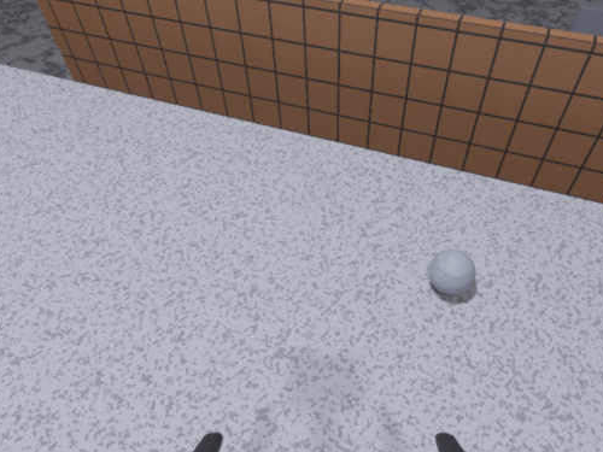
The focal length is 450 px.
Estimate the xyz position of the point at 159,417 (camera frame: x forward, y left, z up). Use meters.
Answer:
(0.334, 0.104, -0.141)

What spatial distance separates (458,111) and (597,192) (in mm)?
222

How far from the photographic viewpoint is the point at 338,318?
0.384 meters

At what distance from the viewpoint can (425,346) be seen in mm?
361

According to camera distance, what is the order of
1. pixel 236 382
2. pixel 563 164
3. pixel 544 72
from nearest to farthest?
pixel 236 382, pixel 544 72, pixel 563 164

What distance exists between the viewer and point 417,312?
0.383m

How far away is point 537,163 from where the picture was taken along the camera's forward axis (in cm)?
61.0

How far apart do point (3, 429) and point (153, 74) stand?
0.606m

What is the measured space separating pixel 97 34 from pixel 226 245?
0.535 meters

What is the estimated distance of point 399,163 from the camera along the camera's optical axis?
1.708ft

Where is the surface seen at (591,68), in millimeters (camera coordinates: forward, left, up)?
(505, -328, 179)

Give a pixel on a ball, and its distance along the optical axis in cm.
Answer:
(451, 271), 36.8 cm

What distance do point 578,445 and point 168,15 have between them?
0.722 metres

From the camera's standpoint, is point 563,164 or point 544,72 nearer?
point 544,72

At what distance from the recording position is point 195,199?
49.4 centimetres

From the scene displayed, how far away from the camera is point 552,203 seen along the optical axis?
46.6cm

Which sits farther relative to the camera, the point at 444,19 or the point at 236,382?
the point at 444,19

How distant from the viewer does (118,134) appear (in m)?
0.580
